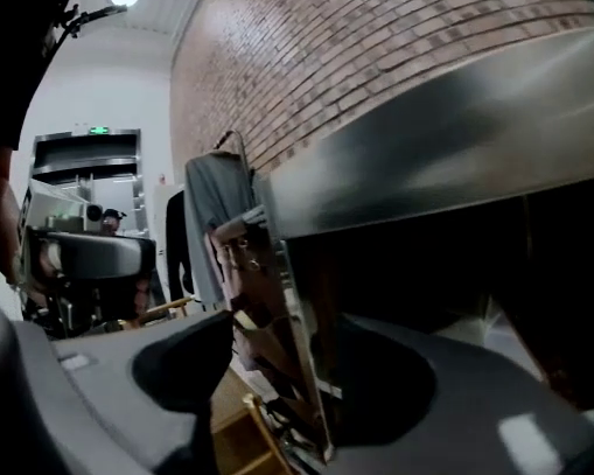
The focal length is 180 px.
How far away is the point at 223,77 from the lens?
3.337 feet

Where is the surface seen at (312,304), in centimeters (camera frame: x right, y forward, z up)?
(1.9, 20.5, -8.0)

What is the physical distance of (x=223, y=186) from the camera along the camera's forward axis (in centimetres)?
64.5

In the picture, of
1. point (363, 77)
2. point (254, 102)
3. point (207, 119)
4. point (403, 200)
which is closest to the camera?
point (403, 200)

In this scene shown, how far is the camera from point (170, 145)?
246.5cm

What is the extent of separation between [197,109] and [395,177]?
2170mm

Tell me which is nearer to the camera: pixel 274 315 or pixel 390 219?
pixel 390 219

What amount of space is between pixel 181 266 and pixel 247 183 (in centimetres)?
61.6

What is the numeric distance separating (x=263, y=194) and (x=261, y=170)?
792 millimetres

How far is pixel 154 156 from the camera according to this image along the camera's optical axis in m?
2.30

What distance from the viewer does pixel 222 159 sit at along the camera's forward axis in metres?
0.66

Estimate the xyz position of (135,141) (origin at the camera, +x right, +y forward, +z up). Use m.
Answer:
(-2.757, 2.072, 1.629)

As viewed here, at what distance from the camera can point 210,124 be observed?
1.26 m

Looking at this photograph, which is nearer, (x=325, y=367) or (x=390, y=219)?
(x=390, y=219)

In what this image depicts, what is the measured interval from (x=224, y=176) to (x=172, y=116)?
312.6 centimetres

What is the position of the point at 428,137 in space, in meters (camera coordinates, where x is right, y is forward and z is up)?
(0.078, 0.081, 0.057)

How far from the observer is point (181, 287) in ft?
2.70

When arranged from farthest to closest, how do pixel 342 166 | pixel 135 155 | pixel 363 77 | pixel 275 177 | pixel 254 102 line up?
pixel 135 155
pixel 254 102
pixel 363 77
pixel 275 177
pixel 342 166

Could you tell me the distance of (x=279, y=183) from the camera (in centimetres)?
18.2

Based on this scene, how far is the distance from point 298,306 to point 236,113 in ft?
4.15

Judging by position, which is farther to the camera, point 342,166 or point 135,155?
point 135,155

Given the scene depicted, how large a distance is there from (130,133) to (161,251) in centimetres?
226.1

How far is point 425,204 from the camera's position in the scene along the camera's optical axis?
9.4 cm
